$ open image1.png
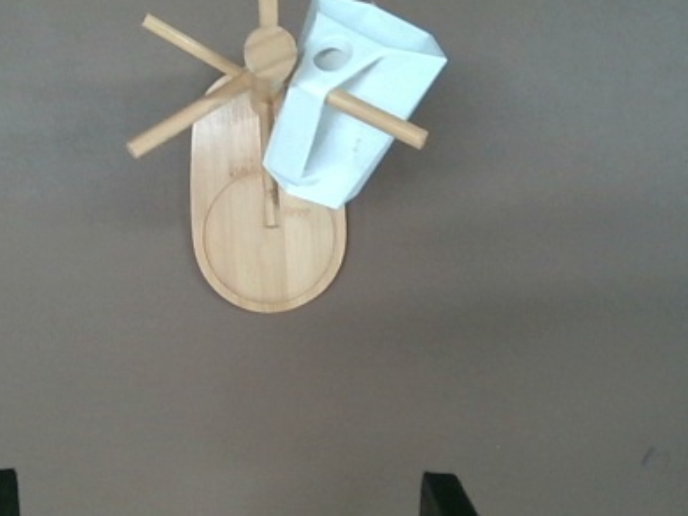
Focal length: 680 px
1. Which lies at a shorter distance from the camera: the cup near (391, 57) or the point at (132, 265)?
The cup near (391, 57).
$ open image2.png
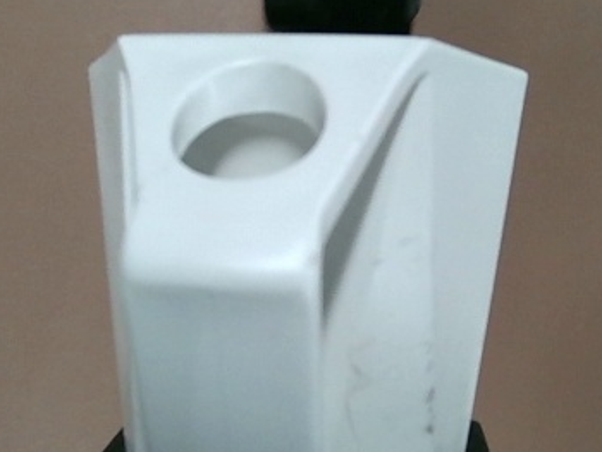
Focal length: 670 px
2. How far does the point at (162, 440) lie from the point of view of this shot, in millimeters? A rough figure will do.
110 mm.
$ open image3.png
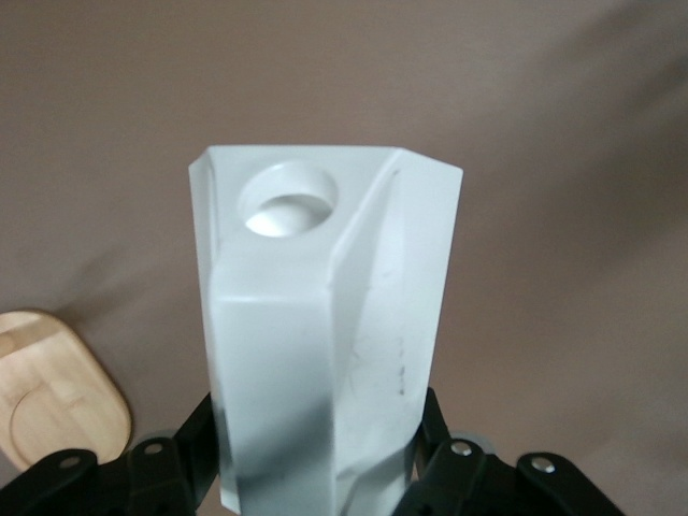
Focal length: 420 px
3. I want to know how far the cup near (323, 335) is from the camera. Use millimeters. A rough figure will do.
102 mm.
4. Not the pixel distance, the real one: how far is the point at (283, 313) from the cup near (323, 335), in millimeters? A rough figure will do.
11 mm.
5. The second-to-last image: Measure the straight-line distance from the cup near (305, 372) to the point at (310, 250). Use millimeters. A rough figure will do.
20 mm.
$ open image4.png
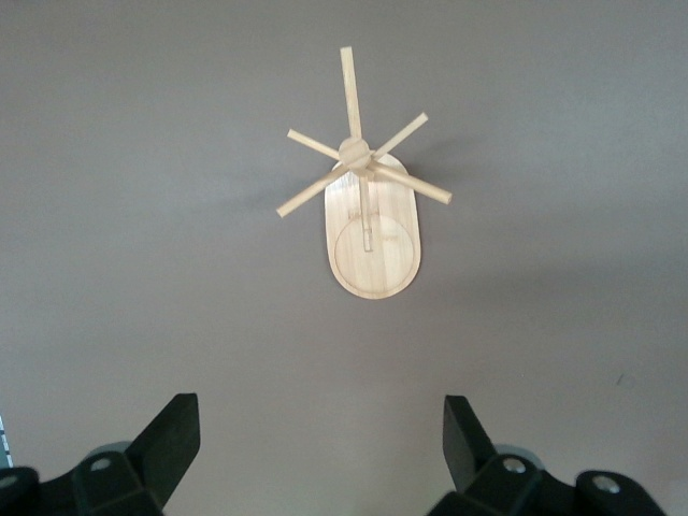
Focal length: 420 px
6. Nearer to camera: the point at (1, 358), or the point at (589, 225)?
The point at (589, 225).
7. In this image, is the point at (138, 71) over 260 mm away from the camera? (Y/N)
Y.
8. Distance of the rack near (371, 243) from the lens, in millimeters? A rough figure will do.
614 mm.
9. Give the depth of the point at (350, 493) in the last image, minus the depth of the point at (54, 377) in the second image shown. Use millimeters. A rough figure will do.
198 mm.
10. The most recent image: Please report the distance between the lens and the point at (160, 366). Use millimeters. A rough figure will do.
690 mm.
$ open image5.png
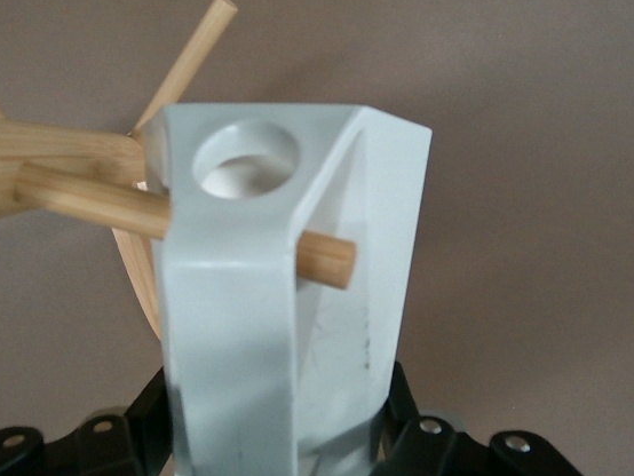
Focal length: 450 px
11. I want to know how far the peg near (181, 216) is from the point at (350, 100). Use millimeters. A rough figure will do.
291 mm.
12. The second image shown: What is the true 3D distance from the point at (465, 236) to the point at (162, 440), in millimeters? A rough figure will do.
68 mm.
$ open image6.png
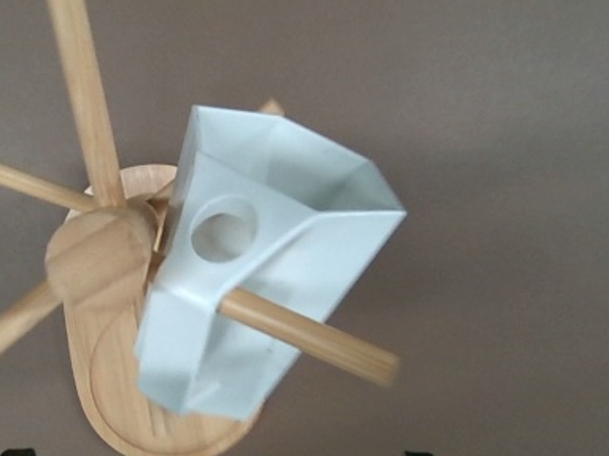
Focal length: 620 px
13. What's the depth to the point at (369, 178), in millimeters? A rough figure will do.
214 mm.
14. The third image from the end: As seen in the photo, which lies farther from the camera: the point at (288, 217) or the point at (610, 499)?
The point at (288, 217).
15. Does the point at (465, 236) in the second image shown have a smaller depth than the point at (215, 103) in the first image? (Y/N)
Y.
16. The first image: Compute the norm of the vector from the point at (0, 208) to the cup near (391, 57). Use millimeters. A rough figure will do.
409 mm.
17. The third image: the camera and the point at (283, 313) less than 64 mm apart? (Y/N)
N.
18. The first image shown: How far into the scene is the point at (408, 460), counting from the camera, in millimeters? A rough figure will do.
668 mm.
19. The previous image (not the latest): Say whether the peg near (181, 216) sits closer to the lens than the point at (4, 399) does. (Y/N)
Y.
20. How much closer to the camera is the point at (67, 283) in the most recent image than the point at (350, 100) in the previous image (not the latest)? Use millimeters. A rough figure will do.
216 mm.
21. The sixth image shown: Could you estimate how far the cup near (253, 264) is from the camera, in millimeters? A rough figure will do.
179 mm.
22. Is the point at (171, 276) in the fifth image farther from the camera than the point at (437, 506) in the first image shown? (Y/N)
N.
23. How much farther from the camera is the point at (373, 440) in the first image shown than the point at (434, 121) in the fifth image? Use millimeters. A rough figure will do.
286 mm.
